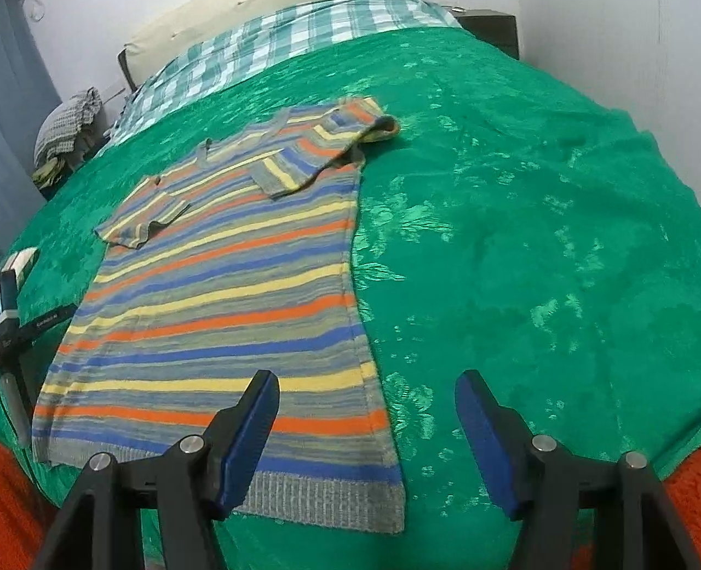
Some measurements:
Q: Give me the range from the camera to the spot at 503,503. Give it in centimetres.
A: Roughly 6.2 centimetres
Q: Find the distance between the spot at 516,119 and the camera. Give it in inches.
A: Roughly 12.7 inches
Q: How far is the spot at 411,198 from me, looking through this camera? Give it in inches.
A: Roughly 11.3 inches
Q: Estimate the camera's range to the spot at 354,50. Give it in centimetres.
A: Roughly 78.2 centimetres
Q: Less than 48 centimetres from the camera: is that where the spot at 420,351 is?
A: Yes
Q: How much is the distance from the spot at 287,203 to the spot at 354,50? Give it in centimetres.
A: Roughly 73.7 centimetres
